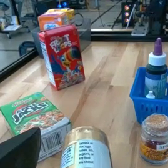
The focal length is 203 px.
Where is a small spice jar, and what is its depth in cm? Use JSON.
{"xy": [157, 139], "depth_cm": 27.8}
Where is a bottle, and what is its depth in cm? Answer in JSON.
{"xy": [156, 72], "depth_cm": 37.9}
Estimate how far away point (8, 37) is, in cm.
374.1
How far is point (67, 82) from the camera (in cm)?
52.1
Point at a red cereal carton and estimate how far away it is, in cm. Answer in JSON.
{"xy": [61, 55], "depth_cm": 48.0}
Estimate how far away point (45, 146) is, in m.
0.315
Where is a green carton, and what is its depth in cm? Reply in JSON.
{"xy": [34, 115], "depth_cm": 35.0}
